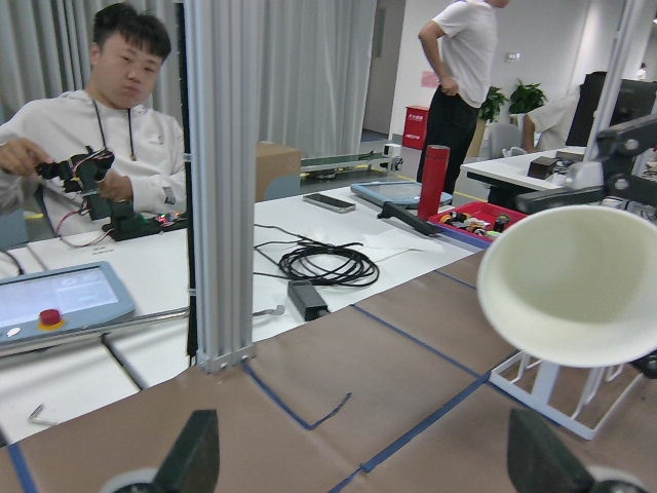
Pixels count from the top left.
Work out how far point (32, 57) is from the camera's viewpoint.
1. 835.7 cm 2. 160.1 cm 3. 277.8 cm 4. 481.8 cm
3.
How far away does point (45, 154) sit from the point where this was shot?
1. 55.4 cm 2. 119.3 cm
2.
Looking at this photo, what's the depth of point (283, 329)?
1. 40.2 cm 2. 83.3 cm
2.
